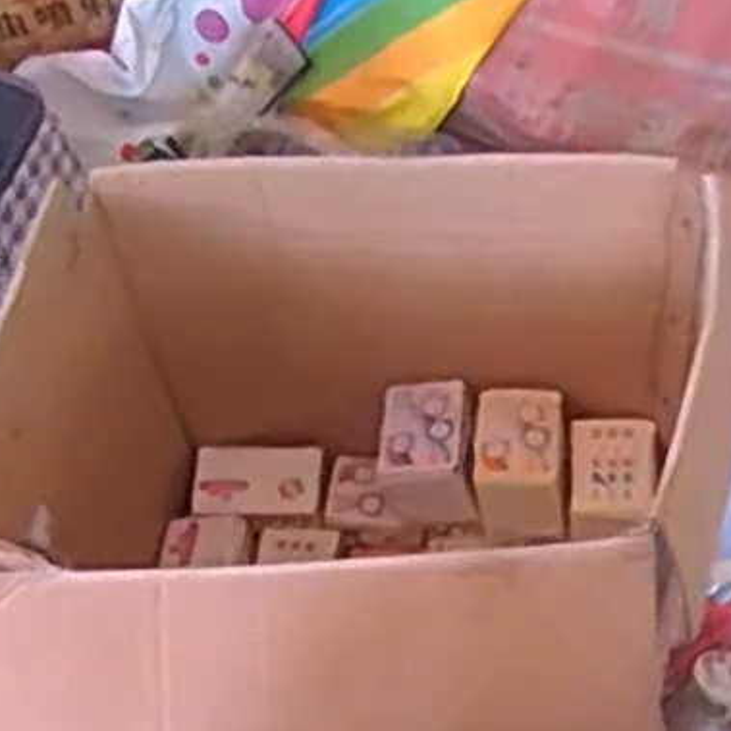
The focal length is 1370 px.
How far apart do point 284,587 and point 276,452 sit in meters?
0.355

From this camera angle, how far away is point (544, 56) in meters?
1.046

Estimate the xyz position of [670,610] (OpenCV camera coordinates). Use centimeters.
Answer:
(12.6, 10.1, 56.6)

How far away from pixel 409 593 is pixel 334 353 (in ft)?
0.952

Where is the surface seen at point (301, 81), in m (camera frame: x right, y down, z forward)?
(-0.052, -0.231, 1.111)

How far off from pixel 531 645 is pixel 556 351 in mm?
279

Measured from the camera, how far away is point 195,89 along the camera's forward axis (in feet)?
3.663

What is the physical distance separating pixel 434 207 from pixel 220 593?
0.239 metres

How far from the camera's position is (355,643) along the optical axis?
0.555m

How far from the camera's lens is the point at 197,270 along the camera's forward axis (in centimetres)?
74.6

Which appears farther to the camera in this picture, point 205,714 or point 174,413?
point 174,413

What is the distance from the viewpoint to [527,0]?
1.051 metres

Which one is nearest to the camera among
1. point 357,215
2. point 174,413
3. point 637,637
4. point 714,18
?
point 637,637

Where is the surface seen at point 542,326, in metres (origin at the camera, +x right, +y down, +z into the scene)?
(0.102, -0.022, 0.783)

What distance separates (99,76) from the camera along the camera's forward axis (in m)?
1.065

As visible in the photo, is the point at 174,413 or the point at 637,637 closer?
the point at 637,637

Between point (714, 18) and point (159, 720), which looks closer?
point (159, 720)

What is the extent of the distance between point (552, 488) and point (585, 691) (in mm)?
251

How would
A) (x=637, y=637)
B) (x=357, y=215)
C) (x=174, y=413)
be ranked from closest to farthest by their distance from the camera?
(x=637, y=637)
(x=357, y=215)
(x=174, y=413)

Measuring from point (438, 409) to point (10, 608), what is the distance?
348 mm

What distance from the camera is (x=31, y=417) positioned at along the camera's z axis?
0.669 metres

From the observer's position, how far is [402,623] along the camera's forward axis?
0.556 m

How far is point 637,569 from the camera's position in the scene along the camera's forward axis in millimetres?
550
